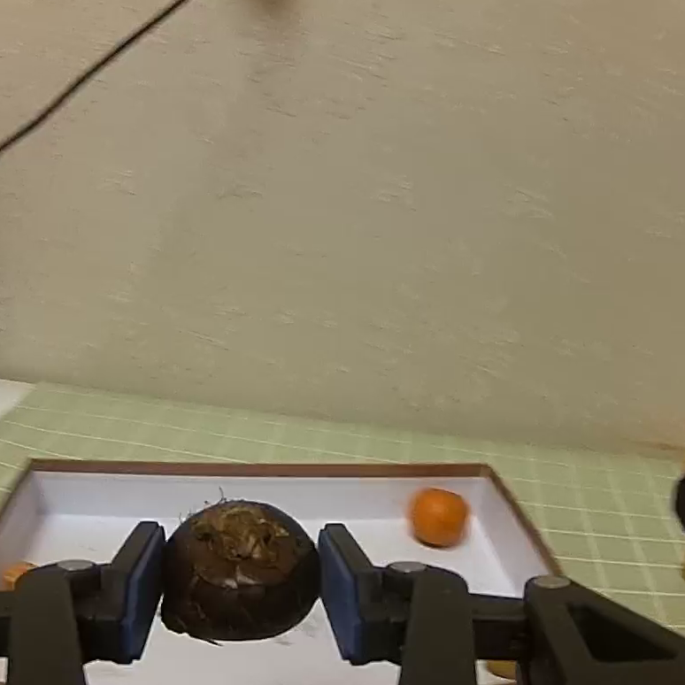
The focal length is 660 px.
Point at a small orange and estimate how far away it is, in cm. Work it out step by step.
Location: (437, 516)
Edge pixels: (433, 548), (443, 488)
Size in pixels = √((443 − 433)² + (548 − 488)²) = 61 px
Actual size ≈ 4.0 cm
Distance from the camera = focal length × actual size / size in pixels = 660 × 4.0 / 61 = 43.3 cm
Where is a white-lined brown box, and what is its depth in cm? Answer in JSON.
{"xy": [82, 504], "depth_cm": 45.6}
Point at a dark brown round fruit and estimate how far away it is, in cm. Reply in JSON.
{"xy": [241, 573], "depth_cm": 13.3}
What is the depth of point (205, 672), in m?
0.324
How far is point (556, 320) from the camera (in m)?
0.556
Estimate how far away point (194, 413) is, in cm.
61.9
